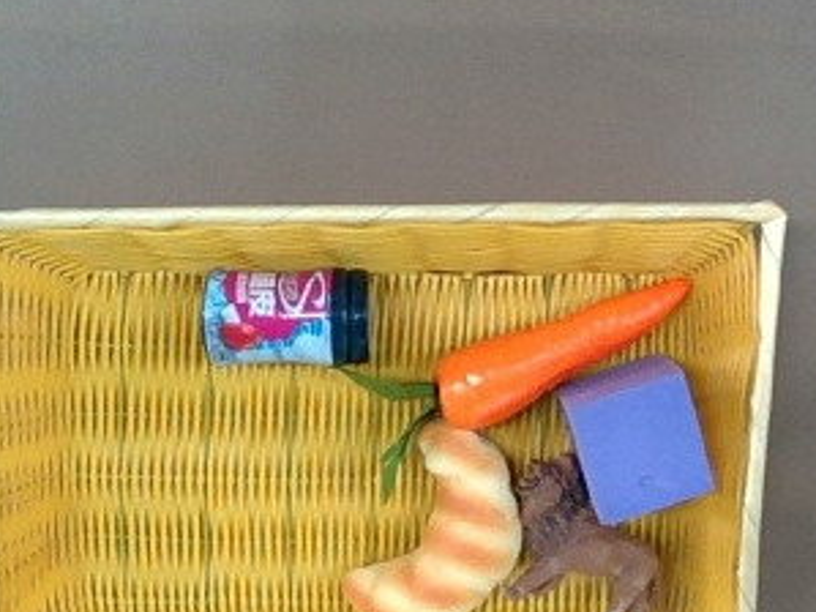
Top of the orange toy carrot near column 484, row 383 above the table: 3.7 cm
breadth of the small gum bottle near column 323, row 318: 4.4 cm
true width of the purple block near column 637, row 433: 6.0 cm
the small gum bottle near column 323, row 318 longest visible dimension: 7.9 cm
